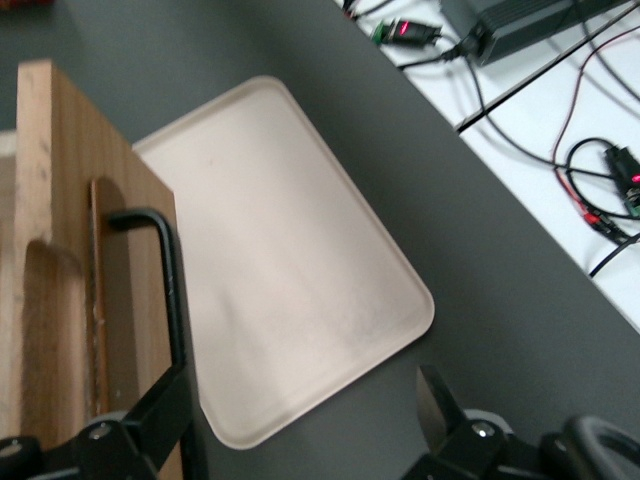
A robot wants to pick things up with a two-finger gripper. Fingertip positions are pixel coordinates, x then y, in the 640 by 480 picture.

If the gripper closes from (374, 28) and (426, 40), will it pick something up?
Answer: No

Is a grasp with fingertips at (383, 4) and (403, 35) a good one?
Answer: No

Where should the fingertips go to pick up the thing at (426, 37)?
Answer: [[388, 15], [411, 55]]

